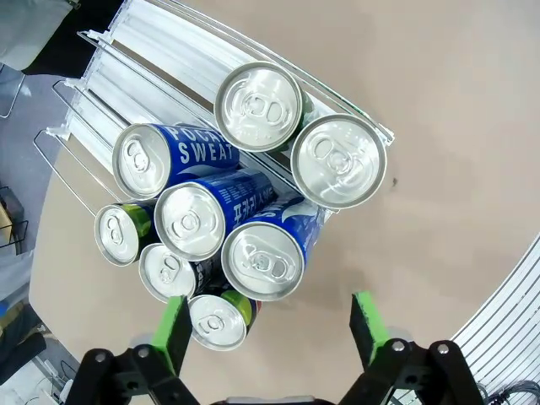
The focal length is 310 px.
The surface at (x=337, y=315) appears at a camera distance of 330 mm.
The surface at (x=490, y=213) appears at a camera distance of 268 mm.
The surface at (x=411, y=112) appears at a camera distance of 270 mm.
